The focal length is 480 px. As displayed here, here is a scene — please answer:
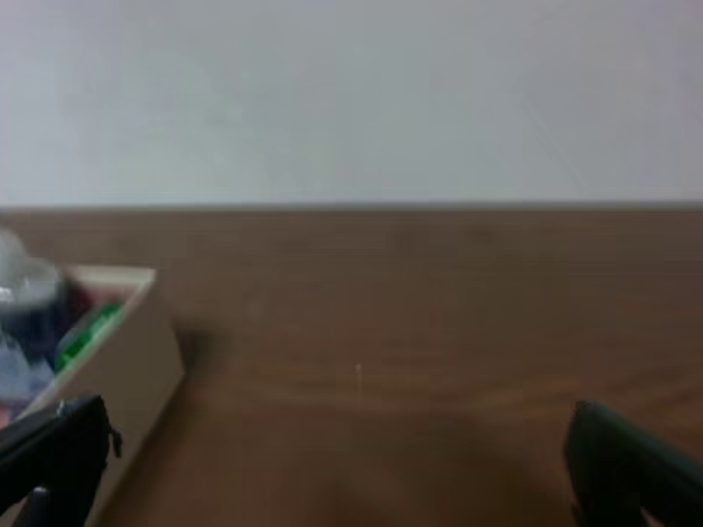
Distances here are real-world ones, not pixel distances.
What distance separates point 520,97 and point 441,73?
0.300ft

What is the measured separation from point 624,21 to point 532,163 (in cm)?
16.3

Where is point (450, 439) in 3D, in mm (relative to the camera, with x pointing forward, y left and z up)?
(302, -62, -111)

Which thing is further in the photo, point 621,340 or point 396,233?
point 396,233

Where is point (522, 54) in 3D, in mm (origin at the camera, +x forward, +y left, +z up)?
(508, -180, 221)

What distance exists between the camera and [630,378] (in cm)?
34.4

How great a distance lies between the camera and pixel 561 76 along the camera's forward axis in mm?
516

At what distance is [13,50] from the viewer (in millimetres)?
561

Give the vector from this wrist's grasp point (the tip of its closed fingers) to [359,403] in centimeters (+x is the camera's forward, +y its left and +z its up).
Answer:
(23.6, -1.0, -6.3)

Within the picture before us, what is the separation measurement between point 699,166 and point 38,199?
859mm

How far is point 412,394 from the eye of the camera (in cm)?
33.7

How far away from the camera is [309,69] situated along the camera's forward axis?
1.764ft

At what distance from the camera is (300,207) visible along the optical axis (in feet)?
2.06

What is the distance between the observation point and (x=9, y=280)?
27.9cm

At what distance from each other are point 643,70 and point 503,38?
151 millimetres

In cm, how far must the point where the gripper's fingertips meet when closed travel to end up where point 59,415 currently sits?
5.0

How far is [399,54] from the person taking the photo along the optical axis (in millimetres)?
521

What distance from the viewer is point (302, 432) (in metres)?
0.31

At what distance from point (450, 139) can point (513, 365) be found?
30.2 cm

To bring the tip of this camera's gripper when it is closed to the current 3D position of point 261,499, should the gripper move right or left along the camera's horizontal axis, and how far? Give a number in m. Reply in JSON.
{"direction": "left", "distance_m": 0.047}

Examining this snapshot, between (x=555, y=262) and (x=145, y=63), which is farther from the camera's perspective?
(x=145, y=63)

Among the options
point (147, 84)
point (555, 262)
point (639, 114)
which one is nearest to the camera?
point (555, 262)

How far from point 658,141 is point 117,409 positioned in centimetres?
59.4

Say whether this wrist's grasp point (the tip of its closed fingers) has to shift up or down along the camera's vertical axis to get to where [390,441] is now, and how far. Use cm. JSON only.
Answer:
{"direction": "down", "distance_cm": 7.8}

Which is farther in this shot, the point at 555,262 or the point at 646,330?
the point at 555,262

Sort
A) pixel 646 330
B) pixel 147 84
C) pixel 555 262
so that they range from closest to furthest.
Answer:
pixel 646 330 → pixel 555 262 → pixel 147 84

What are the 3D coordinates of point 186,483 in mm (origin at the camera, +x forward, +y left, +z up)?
(279, 99, -132)
